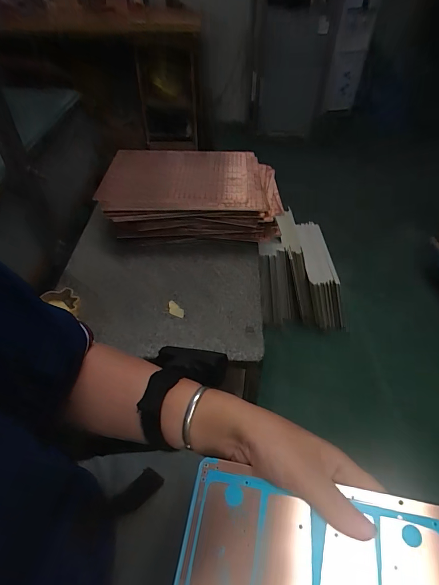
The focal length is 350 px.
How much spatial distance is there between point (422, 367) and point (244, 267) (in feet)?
2.845

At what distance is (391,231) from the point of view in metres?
1.672

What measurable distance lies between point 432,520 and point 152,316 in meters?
0.511

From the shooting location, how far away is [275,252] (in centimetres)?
107.4

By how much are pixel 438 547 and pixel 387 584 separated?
43mm

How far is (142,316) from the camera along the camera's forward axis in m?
0.665

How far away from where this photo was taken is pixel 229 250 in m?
0.778

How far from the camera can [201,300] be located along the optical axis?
0.683m

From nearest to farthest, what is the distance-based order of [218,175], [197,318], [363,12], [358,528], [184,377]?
[358,528], [184,377], [197,318], [218,175], [363,12]

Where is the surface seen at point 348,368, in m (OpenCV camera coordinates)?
(0.456, 0.270, 1.240)

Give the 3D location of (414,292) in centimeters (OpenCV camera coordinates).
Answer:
(80.3, -0.1, 144.4)

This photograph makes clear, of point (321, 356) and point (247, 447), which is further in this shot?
point (321, 356)

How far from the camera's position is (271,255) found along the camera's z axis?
3.510 feet

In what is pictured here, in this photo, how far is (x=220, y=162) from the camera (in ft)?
2.712

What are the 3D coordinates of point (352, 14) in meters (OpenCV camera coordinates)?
(0.798, -1.662, 2.097)

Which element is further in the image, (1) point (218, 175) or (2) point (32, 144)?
(1) point (218, 175)

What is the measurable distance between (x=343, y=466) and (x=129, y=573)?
0.331 metres

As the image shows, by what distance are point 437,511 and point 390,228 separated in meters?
1.661

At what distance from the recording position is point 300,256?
1.089 metres

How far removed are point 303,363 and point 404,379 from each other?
1.165 feet

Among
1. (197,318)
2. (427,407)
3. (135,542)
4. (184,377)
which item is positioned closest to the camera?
(184,377)

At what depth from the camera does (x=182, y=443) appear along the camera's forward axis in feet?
1.009

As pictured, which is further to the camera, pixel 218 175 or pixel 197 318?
pixel 218 175
